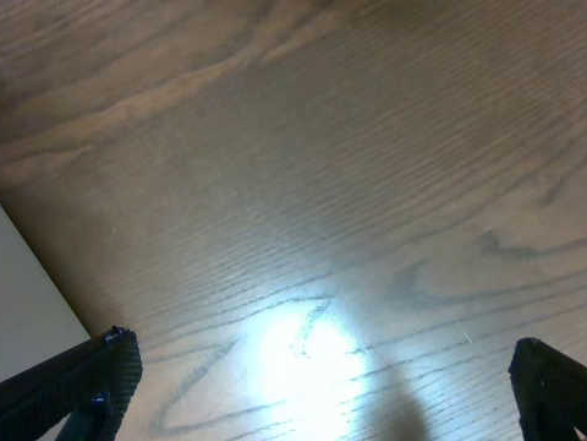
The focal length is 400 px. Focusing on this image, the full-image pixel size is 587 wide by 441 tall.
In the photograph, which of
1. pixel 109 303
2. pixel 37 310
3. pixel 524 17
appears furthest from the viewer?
pixel 109 303

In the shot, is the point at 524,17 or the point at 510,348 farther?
the point at 510,348

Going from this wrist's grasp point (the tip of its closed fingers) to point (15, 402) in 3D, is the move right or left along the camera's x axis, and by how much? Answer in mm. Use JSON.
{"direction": "left", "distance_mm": 52}

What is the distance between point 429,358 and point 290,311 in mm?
118

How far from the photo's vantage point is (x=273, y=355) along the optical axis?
12.68 inches

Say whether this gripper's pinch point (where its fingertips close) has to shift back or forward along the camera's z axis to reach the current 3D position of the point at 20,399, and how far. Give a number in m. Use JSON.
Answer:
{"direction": "back", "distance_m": 0.026}

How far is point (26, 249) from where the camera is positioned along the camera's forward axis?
0.319 m

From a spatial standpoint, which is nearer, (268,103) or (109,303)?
(268,103)

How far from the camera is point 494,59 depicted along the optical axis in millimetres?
267

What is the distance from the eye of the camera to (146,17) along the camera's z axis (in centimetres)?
28.5

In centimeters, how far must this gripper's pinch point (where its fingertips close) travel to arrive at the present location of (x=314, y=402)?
25.9

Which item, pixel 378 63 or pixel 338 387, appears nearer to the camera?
pixel 378 63

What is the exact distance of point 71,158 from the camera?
1.012 ft

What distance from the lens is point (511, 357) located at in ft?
0.996

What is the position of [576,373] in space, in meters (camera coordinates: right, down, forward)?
(0.053, 0.029, 0.070)

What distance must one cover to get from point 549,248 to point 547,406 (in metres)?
0.252

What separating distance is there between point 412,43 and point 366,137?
2.84 inches

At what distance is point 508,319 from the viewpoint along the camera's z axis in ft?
0.980

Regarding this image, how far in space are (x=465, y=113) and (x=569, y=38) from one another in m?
0.086

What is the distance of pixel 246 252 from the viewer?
30.9cm

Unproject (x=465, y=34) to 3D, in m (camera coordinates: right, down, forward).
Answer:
(0.120, -0.129, 0.266)

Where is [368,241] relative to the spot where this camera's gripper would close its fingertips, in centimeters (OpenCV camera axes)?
(5.1, -1.8, 20.4)

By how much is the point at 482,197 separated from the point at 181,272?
23.6cm

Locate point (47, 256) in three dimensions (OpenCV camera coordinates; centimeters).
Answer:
(-19.3, 2.8, 32.4)

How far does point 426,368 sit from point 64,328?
11.07 inches

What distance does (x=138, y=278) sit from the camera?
0.321 meters

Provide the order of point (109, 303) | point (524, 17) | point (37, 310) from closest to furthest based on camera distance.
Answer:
1. point (524, 17)
2. point (37, 310)
3. point (109, 303)
